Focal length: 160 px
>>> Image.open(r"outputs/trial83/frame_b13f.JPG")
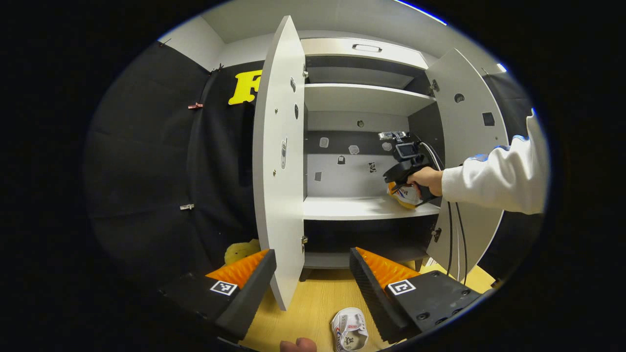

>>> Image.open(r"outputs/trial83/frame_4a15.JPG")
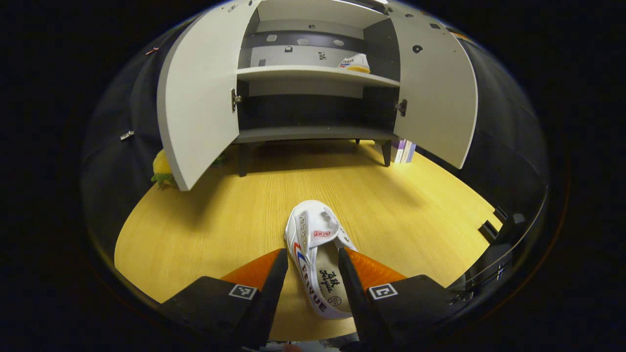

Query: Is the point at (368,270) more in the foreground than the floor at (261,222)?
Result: Yes
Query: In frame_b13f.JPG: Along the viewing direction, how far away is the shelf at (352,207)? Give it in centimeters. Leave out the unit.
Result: 50.6
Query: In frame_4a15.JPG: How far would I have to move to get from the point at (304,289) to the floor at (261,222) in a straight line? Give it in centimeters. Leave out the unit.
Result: 17.0
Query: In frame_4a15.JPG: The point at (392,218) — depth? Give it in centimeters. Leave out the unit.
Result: 29.5
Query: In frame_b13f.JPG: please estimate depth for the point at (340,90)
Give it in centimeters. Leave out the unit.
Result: 43.6
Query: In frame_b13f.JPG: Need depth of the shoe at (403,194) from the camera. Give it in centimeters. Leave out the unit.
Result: 42.7
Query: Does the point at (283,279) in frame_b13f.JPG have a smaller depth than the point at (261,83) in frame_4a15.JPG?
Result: Yes
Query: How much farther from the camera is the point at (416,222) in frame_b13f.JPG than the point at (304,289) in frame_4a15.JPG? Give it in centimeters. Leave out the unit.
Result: 37.0
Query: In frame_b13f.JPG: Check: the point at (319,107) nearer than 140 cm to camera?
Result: Yes
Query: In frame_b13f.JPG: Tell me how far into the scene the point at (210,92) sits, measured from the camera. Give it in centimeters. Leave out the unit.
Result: 75.6
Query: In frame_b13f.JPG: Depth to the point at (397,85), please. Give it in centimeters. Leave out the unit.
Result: 54.4
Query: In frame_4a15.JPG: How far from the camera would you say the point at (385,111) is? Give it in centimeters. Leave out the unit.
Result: 45.4
